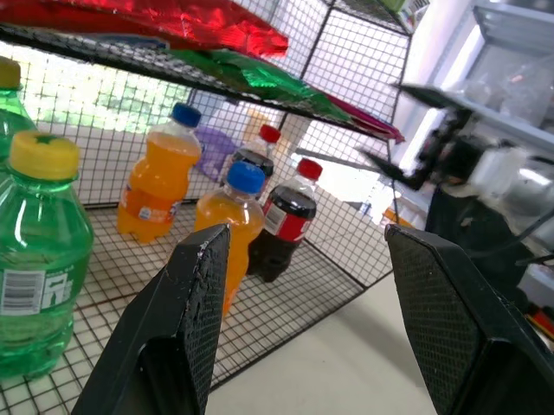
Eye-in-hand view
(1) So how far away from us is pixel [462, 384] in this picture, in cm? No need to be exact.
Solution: 6 cm.
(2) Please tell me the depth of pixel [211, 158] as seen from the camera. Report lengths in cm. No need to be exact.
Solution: 56 cm.
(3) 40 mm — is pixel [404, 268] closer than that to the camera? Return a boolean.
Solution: False
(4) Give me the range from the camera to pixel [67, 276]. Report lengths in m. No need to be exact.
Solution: 0.19 m.
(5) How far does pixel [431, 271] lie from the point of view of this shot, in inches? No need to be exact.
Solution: 3 in.
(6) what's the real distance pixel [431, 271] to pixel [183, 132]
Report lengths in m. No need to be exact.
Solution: 0.30 m.
